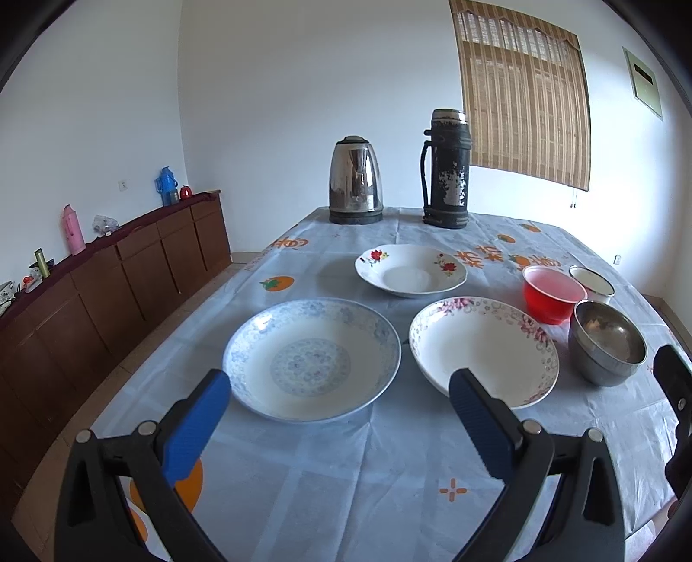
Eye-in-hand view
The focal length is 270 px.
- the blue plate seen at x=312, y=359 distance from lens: 11 in
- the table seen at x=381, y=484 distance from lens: 6 in
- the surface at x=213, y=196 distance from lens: 85 in
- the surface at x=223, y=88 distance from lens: 66 in
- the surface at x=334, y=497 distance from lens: 6 in
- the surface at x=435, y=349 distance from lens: 11 in
